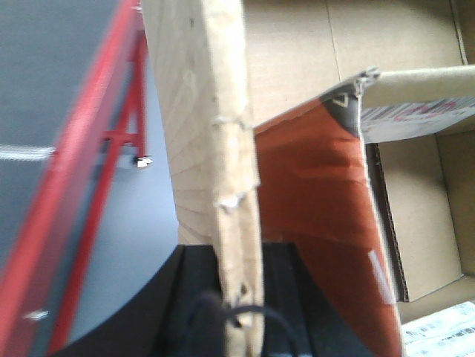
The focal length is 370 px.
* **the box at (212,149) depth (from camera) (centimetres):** 8.7
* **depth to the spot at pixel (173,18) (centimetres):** 12.0
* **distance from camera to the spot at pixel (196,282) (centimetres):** 9.0
